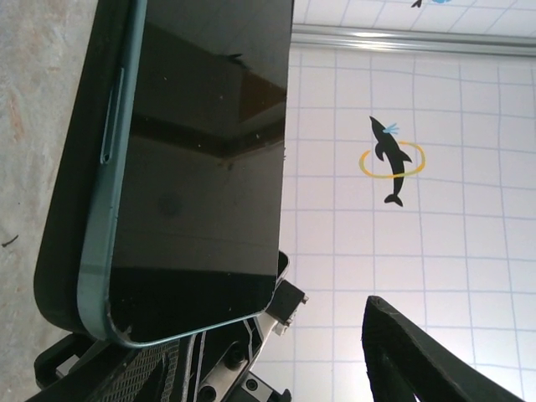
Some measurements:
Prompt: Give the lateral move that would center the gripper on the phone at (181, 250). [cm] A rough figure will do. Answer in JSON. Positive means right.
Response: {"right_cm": -2}

